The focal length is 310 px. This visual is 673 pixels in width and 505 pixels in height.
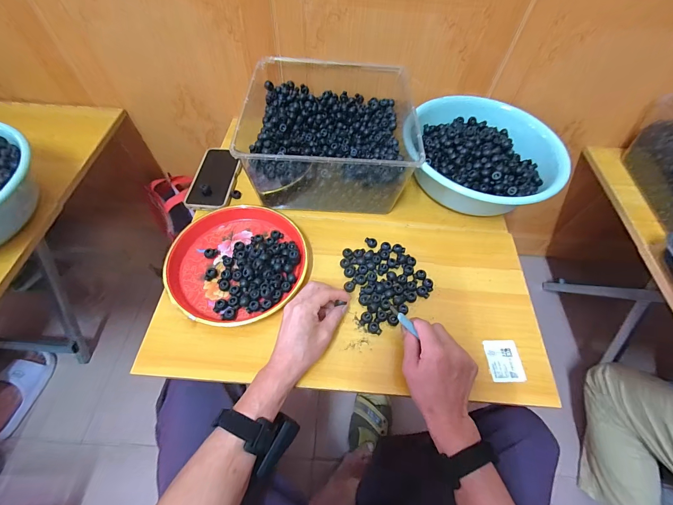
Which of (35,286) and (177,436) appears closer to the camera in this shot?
(177,436)

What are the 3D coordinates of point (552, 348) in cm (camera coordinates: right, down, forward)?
(65.6, 29.3, 92.9)

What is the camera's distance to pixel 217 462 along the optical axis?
1.026 feet

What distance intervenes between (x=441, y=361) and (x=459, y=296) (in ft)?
0.526

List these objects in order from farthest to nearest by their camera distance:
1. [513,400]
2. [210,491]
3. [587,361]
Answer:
[587,361]
[513,400]
[210,491]

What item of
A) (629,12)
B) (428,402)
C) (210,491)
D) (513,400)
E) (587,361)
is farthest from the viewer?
(587,361)

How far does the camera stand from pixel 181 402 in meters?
0.445

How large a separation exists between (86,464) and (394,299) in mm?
825

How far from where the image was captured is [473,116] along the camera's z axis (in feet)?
2.109

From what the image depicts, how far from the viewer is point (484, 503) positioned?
321 millimetres

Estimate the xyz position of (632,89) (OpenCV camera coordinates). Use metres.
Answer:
(0.573, -0.315, 0.591)

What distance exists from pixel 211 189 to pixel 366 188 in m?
0.301

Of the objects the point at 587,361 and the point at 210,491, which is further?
the point at 587,361

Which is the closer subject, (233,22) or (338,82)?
(233,22)

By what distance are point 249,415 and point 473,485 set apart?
258 millimetres

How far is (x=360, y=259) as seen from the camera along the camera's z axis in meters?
0.520

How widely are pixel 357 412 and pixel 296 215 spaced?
21.52 inches

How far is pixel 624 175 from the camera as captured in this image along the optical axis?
657mm

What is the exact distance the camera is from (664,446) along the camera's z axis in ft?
1.990

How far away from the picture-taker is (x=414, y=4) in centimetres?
50.8

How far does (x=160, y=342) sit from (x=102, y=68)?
0.584m

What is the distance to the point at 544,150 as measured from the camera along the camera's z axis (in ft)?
1.880

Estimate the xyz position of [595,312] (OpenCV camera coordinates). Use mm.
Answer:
(825, 190, 972)
